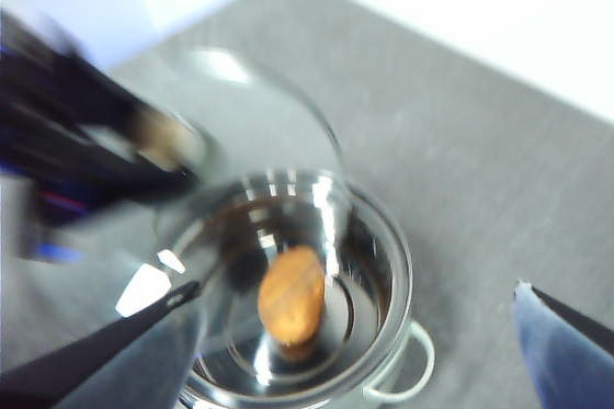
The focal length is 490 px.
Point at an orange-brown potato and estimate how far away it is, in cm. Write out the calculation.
Position in the image: (293, 294)
Opposite edges: (291, 249), (291, 344)
Apparent span = 344 - 249 = 95 px
Actual span: about 9.2 cm
Distance from the camera = focal length * actual span / apparent span = 490 * 9.2 / 95 = 47.5 cm
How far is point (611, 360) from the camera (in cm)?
9.0
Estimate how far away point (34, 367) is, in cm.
8.4
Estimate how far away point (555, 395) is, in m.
0.109
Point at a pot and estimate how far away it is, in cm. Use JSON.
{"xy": [384, 376], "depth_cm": 40.4}
